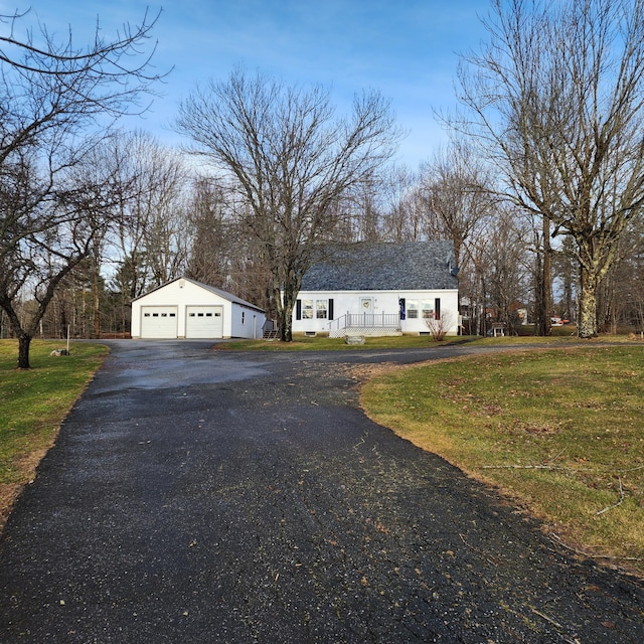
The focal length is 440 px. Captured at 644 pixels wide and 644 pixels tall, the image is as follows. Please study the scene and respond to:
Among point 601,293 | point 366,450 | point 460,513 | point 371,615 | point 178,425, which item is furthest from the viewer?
point 601,293

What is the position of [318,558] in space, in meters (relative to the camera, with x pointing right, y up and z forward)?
(-0.02, -1.52, 2.84)

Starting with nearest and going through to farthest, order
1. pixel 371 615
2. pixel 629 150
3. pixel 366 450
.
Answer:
1. pixel 371 615
2. pixel 366 450
3. pixel 629 150

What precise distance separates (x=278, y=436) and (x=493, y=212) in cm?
2812

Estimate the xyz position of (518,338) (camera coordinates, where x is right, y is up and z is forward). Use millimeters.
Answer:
(8998, -759, 20250)

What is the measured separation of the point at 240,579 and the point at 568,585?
193 cm

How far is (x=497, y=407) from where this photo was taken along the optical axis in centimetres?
714

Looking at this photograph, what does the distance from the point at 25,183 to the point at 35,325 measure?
26.7 ft

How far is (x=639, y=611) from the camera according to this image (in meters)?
2.36

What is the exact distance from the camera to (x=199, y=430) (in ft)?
19.8

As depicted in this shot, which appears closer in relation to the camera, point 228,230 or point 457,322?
point 228,230

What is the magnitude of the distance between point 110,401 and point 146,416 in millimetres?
1610

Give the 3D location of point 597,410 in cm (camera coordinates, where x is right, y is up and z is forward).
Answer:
(398, -127, 641)

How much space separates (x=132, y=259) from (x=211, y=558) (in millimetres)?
39330

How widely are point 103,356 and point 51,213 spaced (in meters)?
9.73

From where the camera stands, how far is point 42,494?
398 centimetres

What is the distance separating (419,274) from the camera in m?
28.0

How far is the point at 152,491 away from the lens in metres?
4.00

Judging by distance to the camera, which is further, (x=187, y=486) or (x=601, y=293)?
(x=601, y=293)

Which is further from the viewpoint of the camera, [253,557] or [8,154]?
[8,154]

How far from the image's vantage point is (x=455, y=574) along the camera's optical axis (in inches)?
105

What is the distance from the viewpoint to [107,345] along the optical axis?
72.3ft

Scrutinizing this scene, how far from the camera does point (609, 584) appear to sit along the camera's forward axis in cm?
262
